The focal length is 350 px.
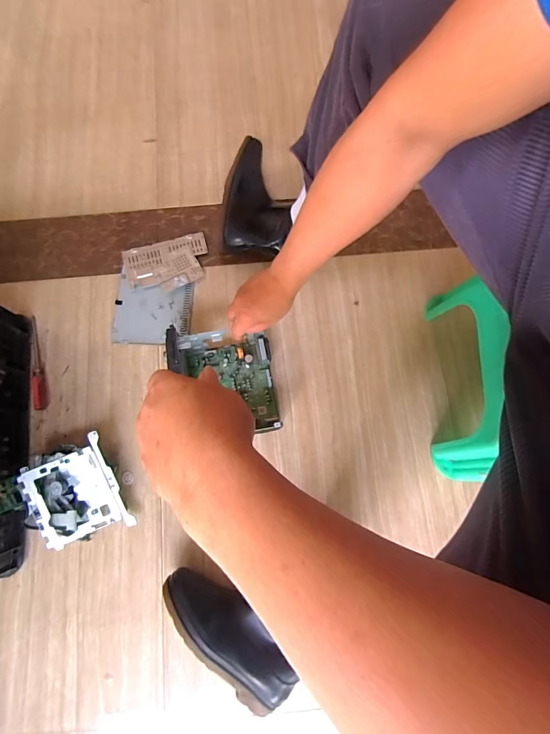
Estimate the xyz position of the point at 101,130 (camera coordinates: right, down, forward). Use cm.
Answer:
(-42.0, -56.8, 82.4)

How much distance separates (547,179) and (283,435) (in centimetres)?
51.2

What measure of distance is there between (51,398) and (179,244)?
1.354 ft

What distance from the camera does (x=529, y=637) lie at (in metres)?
0.144

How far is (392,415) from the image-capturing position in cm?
67.2

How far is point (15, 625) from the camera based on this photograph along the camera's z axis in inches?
23.68

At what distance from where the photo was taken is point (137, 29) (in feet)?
2.915

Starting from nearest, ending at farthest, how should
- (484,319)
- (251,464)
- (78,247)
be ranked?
(251,464), (484,319), (78,247)

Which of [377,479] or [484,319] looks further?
[377,479]

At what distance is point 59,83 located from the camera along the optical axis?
842mm

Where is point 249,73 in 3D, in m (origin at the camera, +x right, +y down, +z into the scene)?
(-0.065, -0.729, 0.865)

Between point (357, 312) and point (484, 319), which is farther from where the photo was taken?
point (357, 312)

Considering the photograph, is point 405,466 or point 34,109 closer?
point 405,466

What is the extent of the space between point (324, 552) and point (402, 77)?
352mm

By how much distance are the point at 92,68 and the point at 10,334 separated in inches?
28.58

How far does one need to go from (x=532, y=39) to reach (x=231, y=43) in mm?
958

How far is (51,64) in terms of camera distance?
855mm

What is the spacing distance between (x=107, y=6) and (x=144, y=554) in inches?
52.72

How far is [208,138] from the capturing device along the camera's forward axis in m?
0.821

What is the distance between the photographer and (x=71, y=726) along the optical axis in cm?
56.6

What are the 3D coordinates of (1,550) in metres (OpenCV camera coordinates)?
(-0.474, 0.318, 0.582)

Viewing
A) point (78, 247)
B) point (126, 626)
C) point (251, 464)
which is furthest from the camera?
point (78, 247)

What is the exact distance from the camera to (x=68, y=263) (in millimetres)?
748
